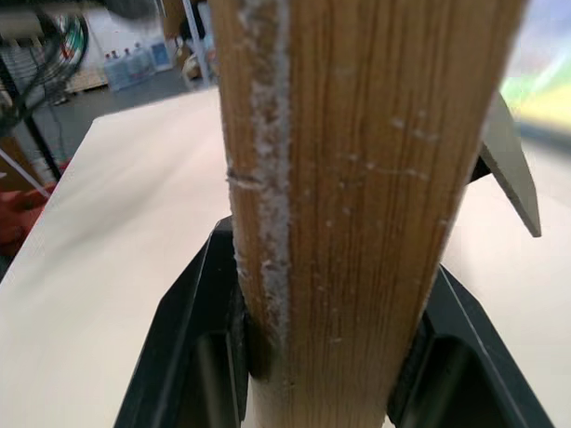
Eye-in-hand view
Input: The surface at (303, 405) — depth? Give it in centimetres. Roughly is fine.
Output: 6 cm
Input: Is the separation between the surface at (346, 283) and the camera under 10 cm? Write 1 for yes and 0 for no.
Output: 1
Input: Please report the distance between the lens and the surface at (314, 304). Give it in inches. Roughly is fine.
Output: 2 in
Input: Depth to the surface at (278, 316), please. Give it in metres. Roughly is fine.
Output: 0.06 m
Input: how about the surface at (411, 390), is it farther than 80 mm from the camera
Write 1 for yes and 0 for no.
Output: 0
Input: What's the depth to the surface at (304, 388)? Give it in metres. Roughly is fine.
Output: 0.06 m
